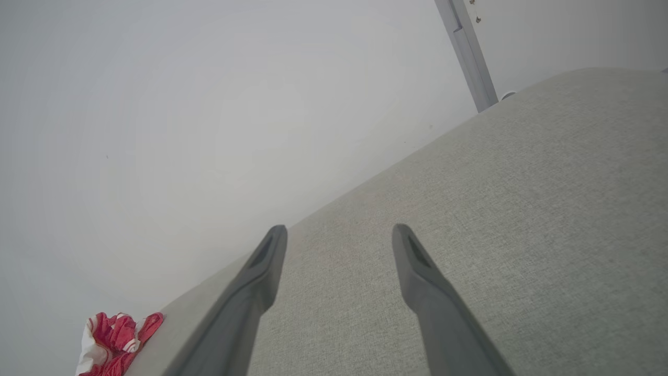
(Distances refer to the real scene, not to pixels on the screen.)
From the point at (499, 122) to the point at (602, 176) it is 167 millimetres.
By my estimate, the point at (602, 176) is 210 millimetres from the camera.
The camera is separated from the point at (145, 147) by 588 millimetres.
The range from the camera to the point at (513, 45) is 533 millimetres.
The point at (262, 265) is at a depth of 87 millimetres.
The point at (398, 38) appears at a camera distance of 486 millimetres.
